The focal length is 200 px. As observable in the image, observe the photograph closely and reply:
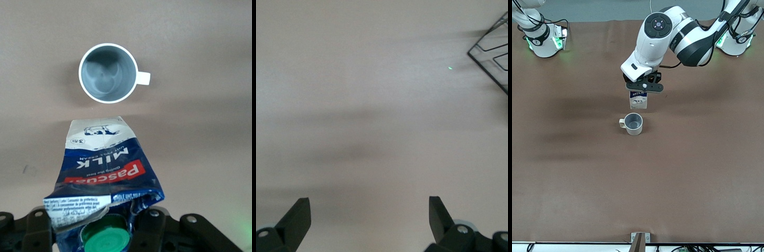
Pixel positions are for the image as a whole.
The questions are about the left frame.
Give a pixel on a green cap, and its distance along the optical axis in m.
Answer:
(104, 241), 0.120 m

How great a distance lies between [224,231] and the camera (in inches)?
20.59

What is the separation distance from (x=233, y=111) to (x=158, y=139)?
173 millimetres

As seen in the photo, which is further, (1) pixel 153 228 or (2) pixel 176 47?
(2) pixel 176 47

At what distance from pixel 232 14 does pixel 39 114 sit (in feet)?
1.334

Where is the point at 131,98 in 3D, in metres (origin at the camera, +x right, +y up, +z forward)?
(0.010, 0.054, 0.393)

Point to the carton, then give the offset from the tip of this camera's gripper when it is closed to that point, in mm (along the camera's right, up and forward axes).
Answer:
(104,168), offset (3, 34, -20)

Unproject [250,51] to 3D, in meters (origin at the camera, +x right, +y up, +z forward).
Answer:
(0.248, 0.150, 0.418)

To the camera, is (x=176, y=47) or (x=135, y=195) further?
(x=176, y=47)

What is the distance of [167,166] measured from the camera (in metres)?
0.444

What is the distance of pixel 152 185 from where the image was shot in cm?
11.9

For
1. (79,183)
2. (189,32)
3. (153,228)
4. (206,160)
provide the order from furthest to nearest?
(206,160) > (189,32) > (79,183) > (153,228)

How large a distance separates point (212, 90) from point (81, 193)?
1.262ft

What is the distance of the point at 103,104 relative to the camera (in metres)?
0.384

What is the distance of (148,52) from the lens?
37.8cm

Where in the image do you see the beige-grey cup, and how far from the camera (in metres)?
(107, 72), 0.372 metres

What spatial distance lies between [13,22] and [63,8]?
8.4 centimetres

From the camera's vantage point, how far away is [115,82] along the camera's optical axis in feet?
1.238

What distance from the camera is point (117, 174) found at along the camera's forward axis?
0.133 meters

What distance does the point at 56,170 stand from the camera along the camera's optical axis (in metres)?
0.397
